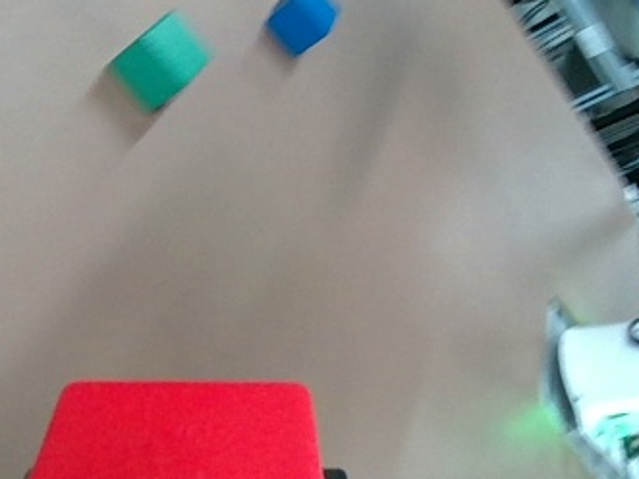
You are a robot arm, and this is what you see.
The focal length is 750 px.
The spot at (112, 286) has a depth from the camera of 0.50m.
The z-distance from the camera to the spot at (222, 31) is 0.70m.
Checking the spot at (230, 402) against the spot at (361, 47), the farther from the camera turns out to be the spot at (361, 47).
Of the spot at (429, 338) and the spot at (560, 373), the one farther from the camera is the spot at (560, 373).
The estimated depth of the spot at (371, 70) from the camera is 0.91m.
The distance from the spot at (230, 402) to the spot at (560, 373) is 0.93m.
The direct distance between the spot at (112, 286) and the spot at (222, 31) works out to 0.31m.
